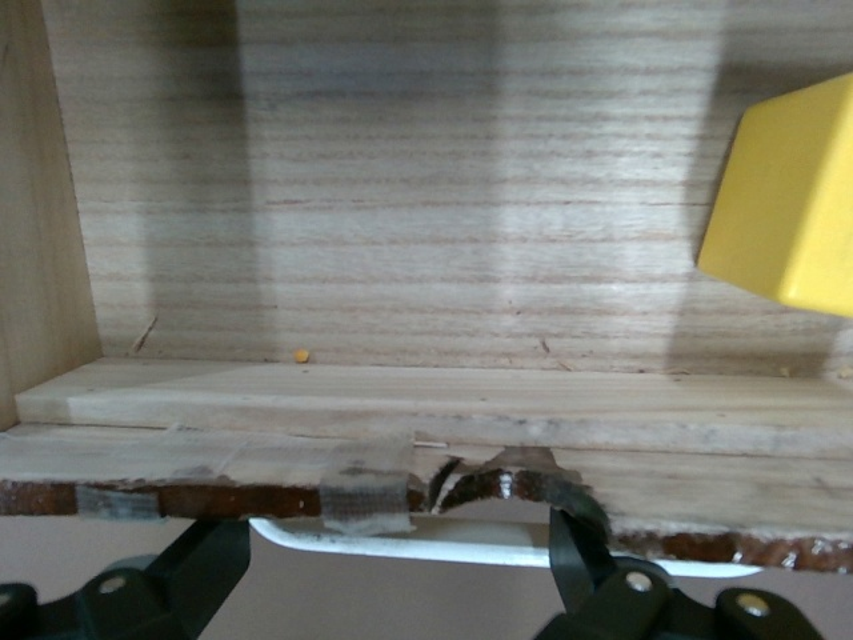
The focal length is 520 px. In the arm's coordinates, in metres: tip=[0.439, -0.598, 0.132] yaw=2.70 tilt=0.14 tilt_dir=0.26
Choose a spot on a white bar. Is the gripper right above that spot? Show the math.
White bar: pixel (440, 539)
Going straight down, the gripper lands at: (398, 521)
Offset right in the image ≈ 0.014 m
Offset up in the image ≈ -0.006 m
Image right, in the arm's axes = (cos(yaw), sin(yaw)) = (cos(2.70), sin(2.70)) = (-0.904, 0.427)
Image up, in the arm's axes = (-sin(yaw), cos(yaw)) = (-0.427, -0.904)
Move = offset right · image right + offset up · image up = 0.014 · (-0.904, 0.427) + (-0.006) · (-0.427, -0.904) = (-0.010, 0.011) m
Goal = tip + move = (0.439, -0.598) + (-0.010, 0.011) = (0.429, -0.587) m
Length of the move = √((-0.010)² + 0.011²) = 0.015 m
Lined up (within 0.02 m)? 0.015 < 0.02, so yes
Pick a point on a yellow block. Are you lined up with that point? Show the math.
Yellow block: pixel (780, 230)
Going straight down, the gripper lands at: (398, 521)
Offset right in the image ≈ 0.096 m
Offset up in the image ≈ 0.089 m
Image right, in the arm's axes = (cos(yaw), sin(yaw)) = (cos(2.70), sin(2.70)) = (-0.904, 0.427)
Image up, in the arm's axes = (-sin(yaw), cos(yaw)) = (-0.427, -0.904)
Move = offset right · image right + offset up · image up = 0.096 · (-0.904, 0.427) + 0.089 · (-0.427, -0.904) = (-0.125, -0.039) m
Goal = tip + move = (0.439, -0.598) + (-0.125, -0.039) = (0.314, -0.637) m
Length of the move = √((-0.125)² + (-0.039)²) = 0.131 m
Lined up (within 0.02 m)? 0.131 ≥ 0.02, so no
